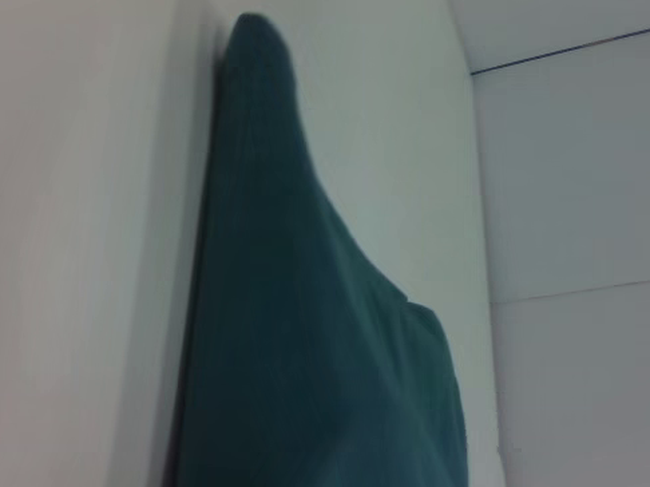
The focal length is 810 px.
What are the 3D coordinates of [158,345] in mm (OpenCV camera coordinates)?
(-55, 34, 268)

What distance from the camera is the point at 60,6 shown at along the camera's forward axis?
252mm

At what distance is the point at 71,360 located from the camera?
0.224m

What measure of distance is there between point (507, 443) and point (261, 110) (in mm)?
711

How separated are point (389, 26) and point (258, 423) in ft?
1.720

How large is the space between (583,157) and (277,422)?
913 millimetres

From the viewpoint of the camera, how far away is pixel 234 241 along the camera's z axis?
29.9 cm

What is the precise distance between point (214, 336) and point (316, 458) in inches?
2.22

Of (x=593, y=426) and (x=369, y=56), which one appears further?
(x=593, y=426)

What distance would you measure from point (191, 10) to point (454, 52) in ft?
2.615

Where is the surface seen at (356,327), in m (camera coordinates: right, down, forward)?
(0.011, 0.031, 0.296)

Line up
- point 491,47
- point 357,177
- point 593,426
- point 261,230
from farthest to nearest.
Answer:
point 491,47 → point 593,426 → point 357,177 → point 261,230

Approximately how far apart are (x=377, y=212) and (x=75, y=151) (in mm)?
346

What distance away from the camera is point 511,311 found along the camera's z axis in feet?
3.351

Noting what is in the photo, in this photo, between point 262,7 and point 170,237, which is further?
point 262,7

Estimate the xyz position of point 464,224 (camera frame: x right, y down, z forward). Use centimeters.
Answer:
(16.1, -2.2, 94.0)

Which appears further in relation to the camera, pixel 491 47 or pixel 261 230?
pixel 491 47

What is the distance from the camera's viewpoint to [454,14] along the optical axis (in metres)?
1.127

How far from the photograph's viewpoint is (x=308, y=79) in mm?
473

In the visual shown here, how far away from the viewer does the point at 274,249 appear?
29.4 centimetres

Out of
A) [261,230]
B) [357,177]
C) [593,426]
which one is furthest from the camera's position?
[593,426]

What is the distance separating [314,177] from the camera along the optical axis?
1.048ft

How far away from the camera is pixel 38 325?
214 mm
